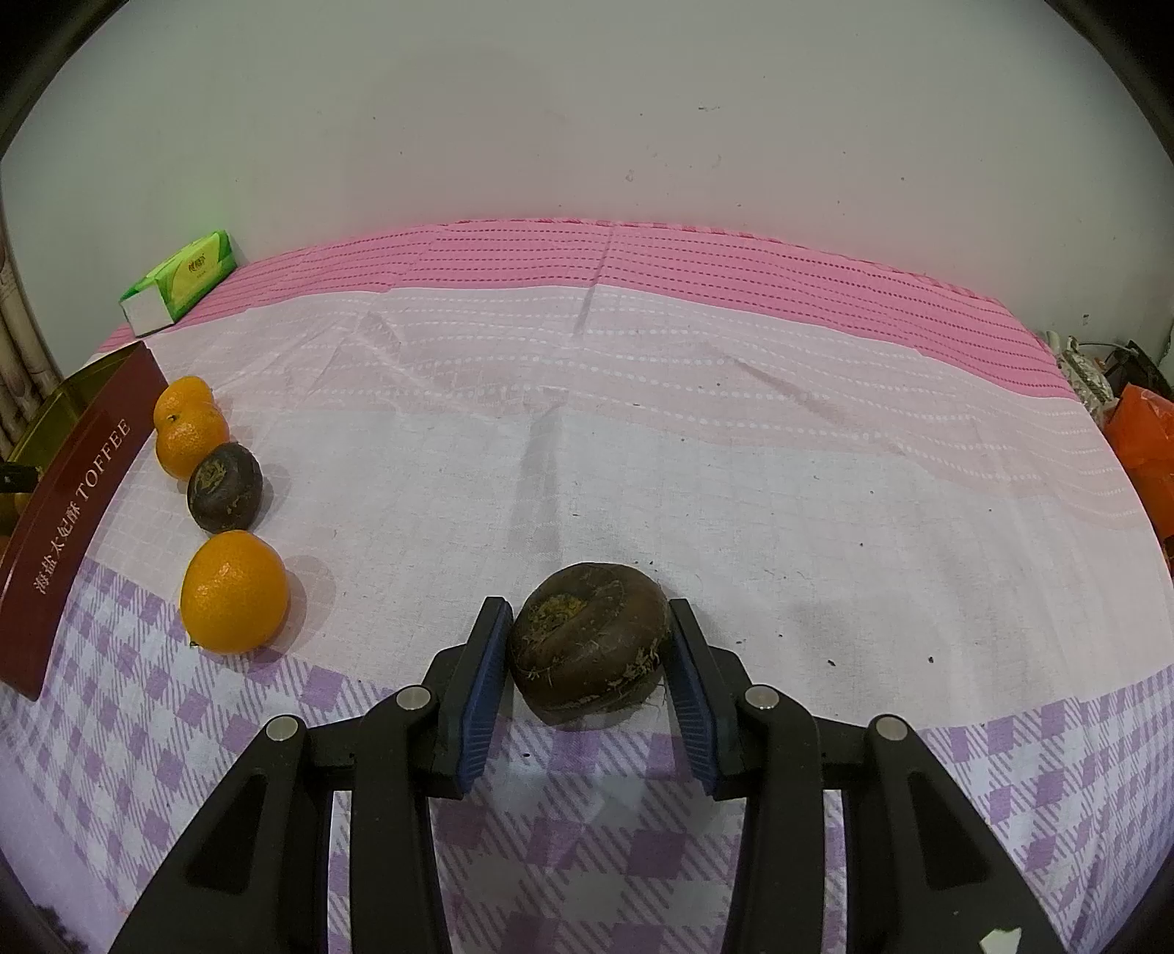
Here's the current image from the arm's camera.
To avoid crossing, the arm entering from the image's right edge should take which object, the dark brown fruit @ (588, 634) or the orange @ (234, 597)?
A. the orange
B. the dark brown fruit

B.

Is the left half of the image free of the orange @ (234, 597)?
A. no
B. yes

A.

